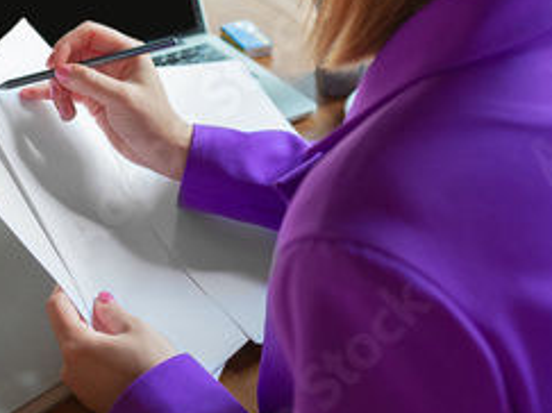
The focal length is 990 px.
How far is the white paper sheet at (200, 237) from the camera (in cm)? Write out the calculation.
Endpoints: (240, 62), (208, 298)
Actual size ≈ 21.8 cm
Apparent size = sqrt((240 - 208)^2 + (298 - 62)^2) = 238 px
Distance = focal length * actual size / apparent size = 990 * 21.8 / 238 = 90.7 cm
